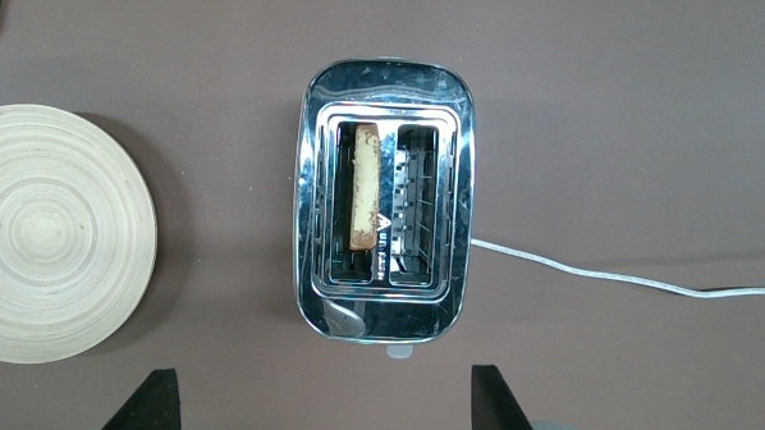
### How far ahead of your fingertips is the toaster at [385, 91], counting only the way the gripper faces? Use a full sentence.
The approach-axis offset between the TCP and the toaster at [385, 91] is 0.272 m.

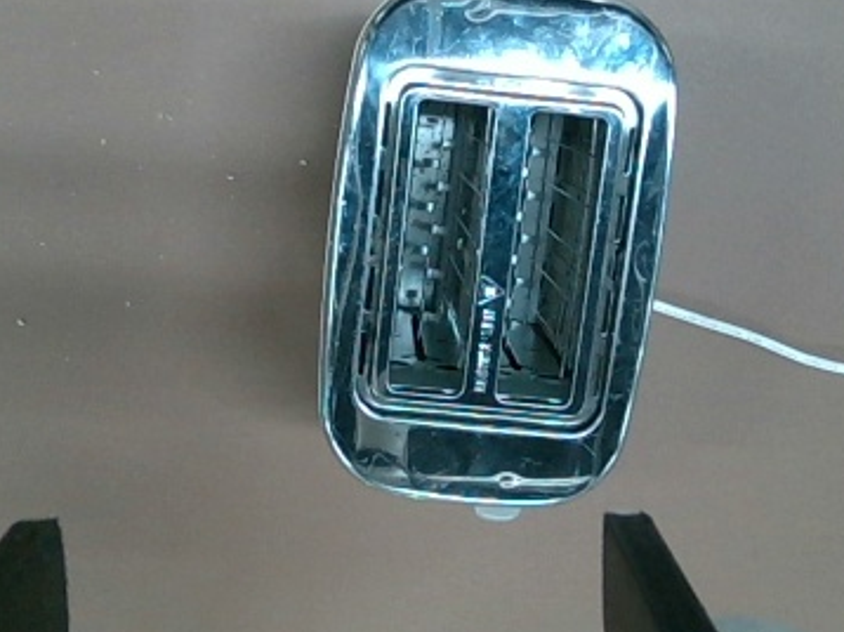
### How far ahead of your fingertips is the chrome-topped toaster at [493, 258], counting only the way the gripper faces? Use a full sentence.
The approach-axis offset between the TCP and the chrome-topped toaster at [493, 258] is 0.264 m.

